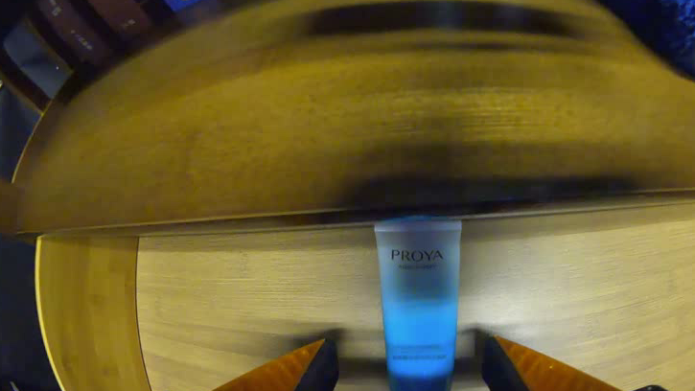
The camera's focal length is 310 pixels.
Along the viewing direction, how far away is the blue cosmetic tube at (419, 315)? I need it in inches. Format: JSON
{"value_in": 3.7}
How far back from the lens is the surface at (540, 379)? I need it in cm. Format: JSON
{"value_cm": 7.0}
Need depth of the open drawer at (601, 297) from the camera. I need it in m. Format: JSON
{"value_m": 0.108}
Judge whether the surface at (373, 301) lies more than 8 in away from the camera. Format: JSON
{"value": false}
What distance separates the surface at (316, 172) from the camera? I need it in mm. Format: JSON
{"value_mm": 69}
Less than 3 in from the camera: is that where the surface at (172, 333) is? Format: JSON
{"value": false}
